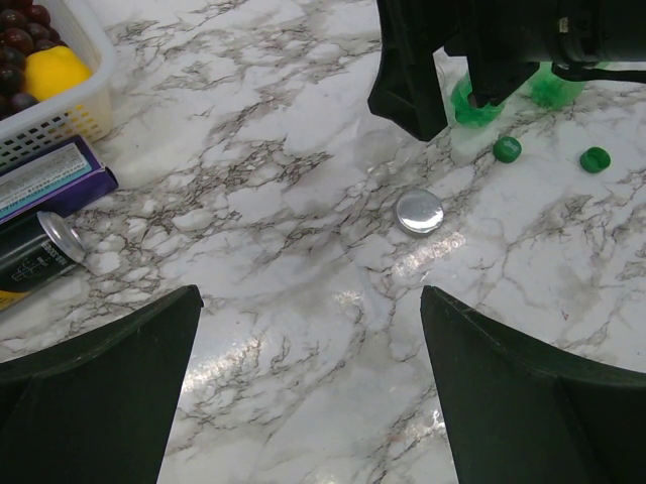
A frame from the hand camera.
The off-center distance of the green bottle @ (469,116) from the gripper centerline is 0.174 m to the right.
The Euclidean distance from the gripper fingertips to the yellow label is 0.324 m.
